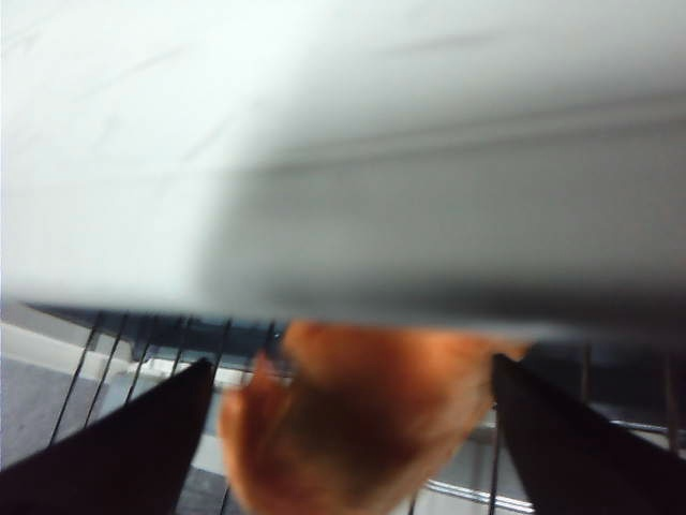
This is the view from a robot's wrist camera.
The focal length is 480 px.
The golden-orange bread: offset from the fingertips, in the hand frame? -> Move the gripper 0.006m right, 0.005m down and 0.007m back.
